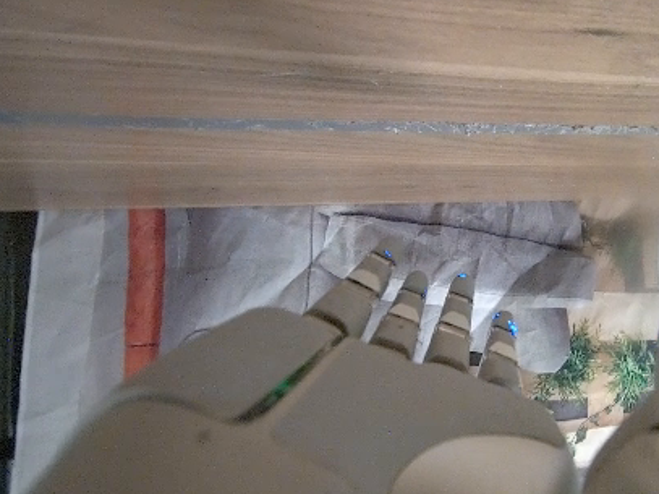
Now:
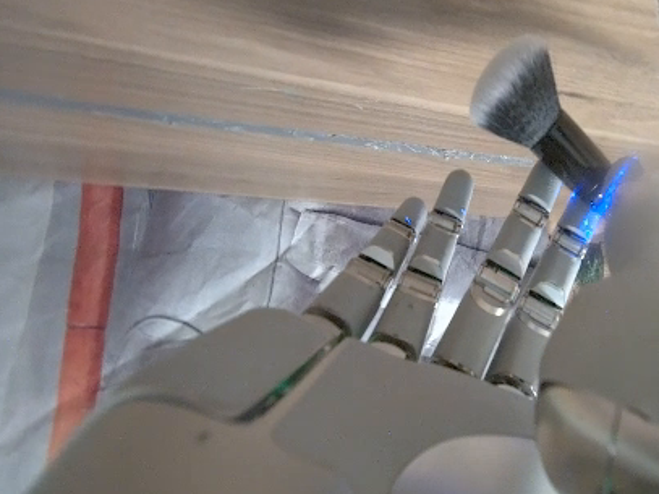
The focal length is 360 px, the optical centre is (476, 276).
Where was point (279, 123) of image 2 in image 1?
[298, 115]
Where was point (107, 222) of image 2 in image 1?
[153, 244]
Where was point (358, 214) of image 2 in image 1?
[385, 213]
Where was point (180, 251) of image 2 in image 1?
[220, 266]
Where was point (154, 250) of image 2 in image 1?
[197, 266]
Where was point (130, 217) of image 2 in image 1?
[173, 238]
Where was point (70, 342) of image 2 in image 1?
[129, 360]
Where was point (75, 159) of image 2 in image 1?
[118, 183]
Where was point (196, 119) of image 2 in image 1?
[219, 120]
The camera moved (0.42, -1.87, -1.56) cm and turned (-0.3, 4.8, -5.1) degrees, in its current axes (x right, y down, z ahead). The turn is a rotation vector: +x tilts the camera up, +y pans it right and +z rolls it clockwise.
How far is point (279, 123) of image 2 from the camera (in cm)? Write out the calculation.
Same point in image 1: (298, 115)
Lens distortion: small, but non-square pixels can throw off triangulation
Depth by eye ≈ 27.6 cm
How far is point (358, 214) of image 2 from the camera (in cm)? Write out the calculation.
Same point in image 1: (385, 213)
Lens distortion: small
Corrected for the turn = (385, 213) rotated by (0.3, -4.8, 5.1) degrees = (358, 200)
Shift in y = 200 - 214 = -14 px
Pixels from centre = 200 - 276 = -76 px
Depth = (focal length · move down - pixels from centre · move ahead) / shift = (360 · (-1.87) - (-76) · (-1.56)) / (-14) = (-673.2 - 118.56) / (-14) = -791.76 / (-14) = 56.6 cm
